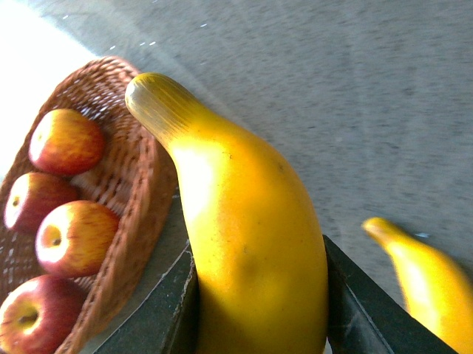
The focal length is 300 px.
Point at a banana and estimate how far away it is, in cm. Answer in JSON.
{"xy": [252, 224], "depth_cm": 7.1}
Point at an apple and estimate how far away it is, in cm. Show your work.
Position in the image: (68, 141)
Opposite edges: (59, 175), (76, 111)
Span in pixels = √((76 - 59)² + (175 - 111)²) = 66 px
Physical span ≈ 7.5 cm
Depth = focal length × physical span / span in pixels = 300 × 7.5 / 66 = 34.1 cm
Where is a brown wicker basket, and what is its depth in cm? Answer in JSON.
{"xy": [131, 166], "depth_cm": 32.6}
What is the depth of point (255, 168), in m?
0.077
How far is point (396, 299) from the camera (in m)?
0.202
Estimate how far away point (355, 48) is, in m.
0.252
